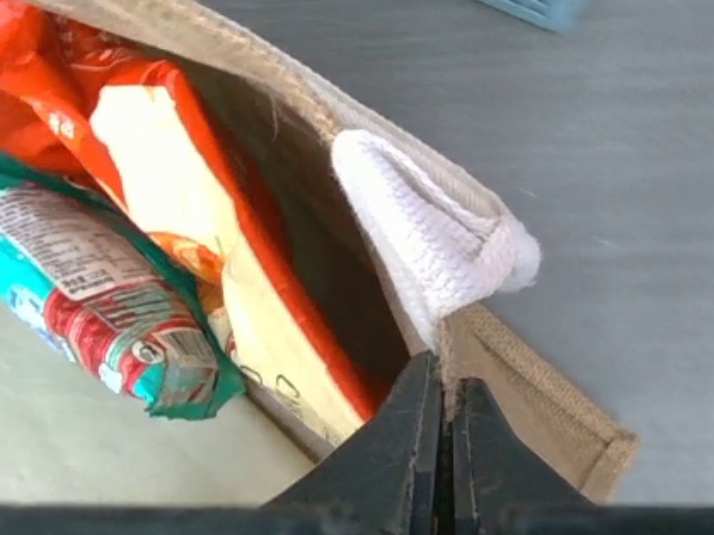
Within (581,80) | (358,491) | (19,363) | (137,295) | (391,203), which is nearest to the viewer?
(358,491)

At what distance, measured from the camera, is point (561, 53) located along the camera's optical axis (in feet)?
1.29

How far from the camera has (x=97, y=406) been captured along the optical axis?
0.36 meters

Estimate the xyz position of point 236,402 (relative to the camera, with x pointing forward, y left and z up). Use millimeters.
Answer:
(367, 57, -66)

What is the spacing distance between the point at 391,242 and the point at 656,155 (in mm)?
289

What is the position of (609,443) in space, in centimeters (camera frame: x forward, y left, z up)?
(35.9, -12.9, -9.0)

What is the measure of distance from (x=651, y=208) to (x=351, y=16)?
19.8cm

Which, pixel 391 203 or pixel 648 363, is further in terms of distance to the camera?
pixel 648 363

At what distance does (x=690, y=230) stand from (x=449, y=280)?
28.3 centimetres

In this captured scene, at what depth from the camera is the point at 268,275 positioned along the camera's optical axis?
0.20 meters

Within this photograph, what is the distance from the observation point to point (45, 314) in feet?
0.94

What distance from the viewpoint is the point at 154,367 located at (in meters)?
0.28

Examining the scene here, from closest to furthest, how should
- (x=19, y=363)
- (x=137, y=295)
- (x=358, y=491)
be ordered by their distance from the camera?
1. (x=358, y=491)
2. (x=137, y=295)
3. (x=19, y=363)

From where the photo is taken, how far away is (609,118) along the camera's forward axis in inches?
15.08

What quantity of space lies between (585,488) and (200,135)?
262 millimetres

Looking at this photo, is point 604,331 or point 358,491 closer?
point 358,491

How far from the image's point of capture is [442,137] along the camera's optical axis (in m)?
0.40

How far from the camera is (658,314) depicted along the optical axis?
0.36 meters

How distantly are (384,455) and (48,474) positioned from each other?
29.2cm

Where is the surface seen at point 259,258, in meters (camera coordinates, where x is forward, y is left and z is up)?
(0.207, 0.025, 0.002)

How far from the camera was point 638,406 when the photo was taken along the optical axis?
0.36 m

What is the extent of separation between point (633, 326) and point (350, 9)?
0.772 feet

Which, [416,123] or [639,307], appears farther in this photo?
[416,123]
